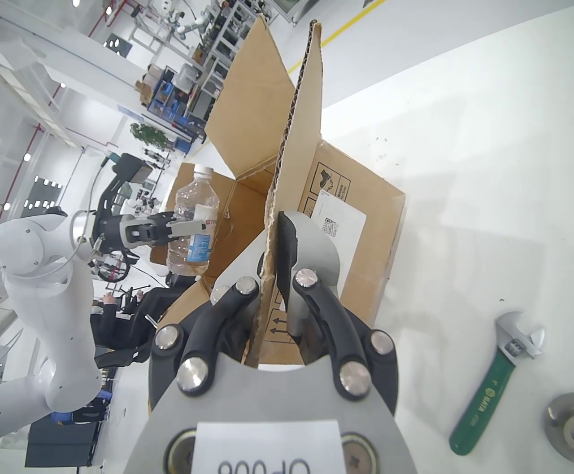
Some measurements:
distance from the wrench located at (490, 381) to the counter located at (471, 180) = 226 millimetres.
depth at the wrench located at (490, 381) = 185 millimetres.
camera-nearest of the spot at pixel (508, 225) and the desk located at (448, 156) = The spot at pixel (508, 225).
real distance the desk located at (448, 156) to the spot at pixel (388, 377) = 345 millimetres.
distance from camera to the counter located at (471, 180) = 259 millimetres.
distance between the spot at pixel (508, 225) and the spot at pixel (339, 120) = 411 millimetres.
